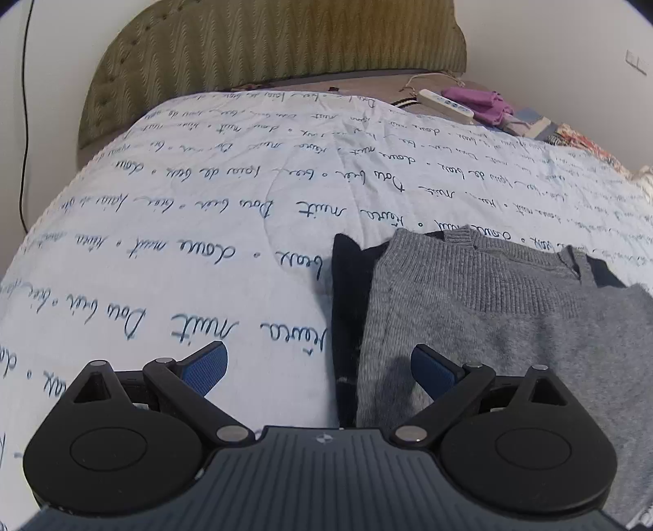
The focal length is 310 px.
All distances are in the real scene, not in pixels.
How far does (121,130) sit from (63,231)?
1.524ft

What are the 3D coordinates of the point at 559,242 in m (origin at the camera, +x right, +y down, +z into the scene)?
(0.291, -0.038, 0.289)

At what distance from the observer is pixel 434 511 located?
39 mm

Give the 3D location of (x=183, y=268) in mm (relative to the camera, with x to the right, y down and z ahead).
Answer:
(-104, -4, 211)

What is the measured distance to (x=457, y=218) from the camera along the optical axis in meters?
0.29

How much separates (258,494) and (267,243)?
0.21m

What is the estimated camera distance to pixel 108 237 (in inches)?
8.76

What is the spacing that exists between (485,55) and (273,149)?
200.7 centimetres

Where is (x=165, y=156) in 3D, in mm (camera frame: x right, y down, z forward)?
(-197, -148, 326)

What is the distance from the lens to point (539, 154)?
1.580 ft

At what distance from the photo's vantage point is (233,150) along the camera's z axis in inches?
13.54

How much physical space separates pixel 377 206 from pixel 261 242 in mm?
119

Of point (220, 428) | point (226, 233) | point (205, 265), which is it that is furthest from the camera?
point (226, 233)

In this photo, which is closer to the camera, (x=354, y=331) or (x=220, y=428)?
(x=220, y=428)

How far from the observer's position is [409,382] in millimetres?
152

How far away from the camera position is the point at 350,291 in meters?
0.19

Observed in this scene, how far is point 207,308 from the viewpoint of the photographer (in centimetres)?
19.1

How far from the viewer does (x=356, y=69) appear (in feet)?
3.08

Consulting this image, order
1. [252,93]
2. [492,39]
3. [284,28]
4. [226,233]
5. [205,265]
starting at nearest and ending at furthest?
[205,265] → [226,233] → [252,93] → [284,28] → [492,39]

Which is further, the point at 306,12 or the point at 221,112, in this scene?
the point at 306,12

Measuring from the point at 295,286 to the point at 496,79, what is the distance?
2127 mm

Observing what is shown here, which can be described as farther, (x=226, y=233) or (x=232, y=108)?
(x=232, y=108)

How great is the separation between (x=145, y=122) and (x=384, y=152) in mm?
382
